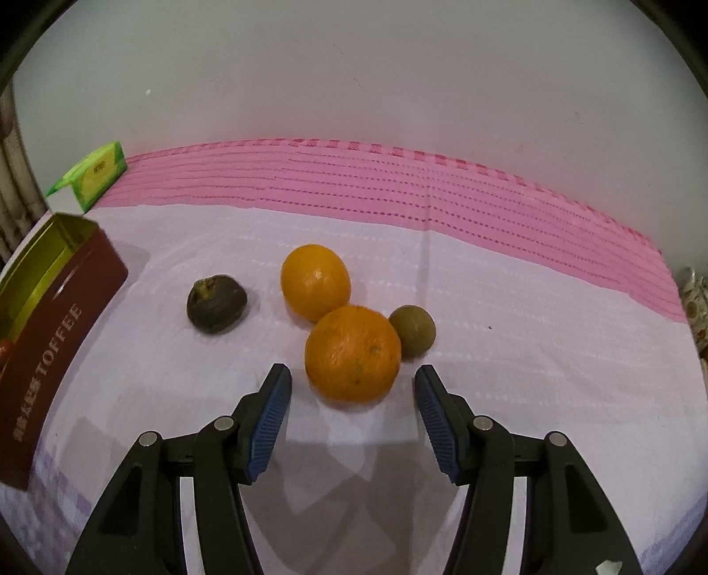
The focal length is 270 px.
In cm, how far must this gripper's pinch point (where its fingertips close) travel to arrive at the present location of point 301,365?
2.7

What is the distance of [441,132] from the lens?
0.26 metres

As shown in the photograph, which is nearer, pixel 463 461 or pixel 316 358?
pixel 463 461

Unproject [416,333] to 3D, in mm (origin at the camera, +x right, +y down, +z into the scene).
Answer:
(29, 15, 121)

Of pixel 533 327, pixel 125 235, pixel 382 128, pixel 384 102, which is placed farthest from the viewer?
pixel 382 128

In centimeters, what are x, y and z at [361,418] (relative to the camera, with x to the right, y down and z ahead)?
(0.4, 5.3, 11.5)

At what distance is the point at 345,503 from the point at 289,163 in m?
0.29

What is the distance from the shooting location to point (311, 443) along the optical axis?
0.351ft

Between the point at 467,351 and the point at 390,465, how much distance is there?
0.07 meters

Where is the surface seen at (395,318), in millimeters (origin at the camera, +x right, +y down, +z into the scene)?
(20, 8, 125)

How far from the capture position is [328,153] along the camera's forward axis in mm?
272

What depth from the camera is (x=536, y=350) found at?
13.7 centimetres

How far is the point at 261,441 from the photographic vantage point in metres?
0.07

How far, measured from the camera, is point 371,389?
0.336 ft

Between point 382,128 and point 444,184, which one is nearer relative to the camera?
point 444,184

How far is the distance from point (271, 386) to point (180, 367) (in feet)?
0.22

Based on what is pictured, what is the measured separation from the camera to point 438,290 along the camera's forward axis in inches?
6.37

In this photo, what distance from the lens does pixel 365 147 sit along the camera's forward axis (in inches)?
11.09

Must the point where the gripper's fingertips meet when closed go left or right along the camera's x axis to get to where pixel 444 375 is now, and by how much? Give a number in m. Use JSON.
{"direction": "right", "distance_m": 0.045}

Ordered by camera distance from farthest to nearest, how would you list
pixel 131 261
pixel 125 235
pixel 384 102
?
pixel 384 102
pixel 125 235
pixel 131 261

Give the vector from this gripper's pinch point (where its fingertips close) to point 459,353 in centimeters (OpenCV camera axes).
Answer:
(5.6, -0.8, 0.7)

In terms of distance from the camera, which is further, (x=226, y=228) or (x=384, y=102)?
(x=384, y=102)

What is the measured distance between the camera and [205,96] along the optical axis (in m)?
0.26

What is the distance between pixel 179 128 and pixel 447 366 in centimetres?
46.5

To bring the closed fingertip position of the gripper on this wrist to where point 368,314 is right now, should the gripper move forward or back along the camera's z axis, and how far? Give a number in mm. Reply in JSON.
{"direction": "back", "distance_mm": 20}

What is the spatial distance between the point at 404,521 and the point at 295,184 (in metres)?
0.26

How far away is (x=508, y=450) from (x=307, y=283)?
10.8 centimetres
